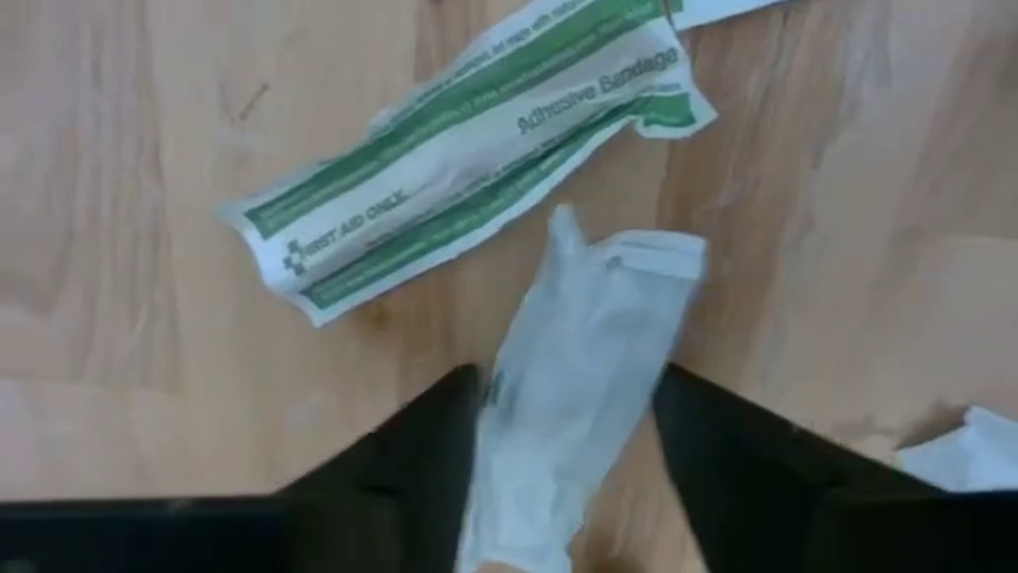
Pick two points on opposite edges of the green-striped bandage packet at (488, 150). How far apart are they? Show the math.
True span ≈ 2.6 cm
Edge pixels: (446, 70), (521, 213)
Span in the image = √((521 − 446)² + (213 − 70)²) = 161 px
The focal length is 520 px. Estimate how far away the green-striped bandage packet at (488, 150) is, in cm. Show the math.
Distance from the camera = focal length × true span ÷ span in the image = 520 × 2.6 ÷ 161 = 8.4 cm
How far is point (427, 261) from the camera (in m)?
0.092
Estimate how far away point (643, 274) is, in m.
0.091
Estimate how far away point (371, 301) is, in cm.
9.7
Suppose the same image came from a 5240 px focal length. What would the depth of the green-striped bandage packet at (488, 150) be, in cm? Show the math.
Distance from the camera = focal length × true span ÷ span in the image = 5240 × 2.6 ÷ 161 = 84.6 cm
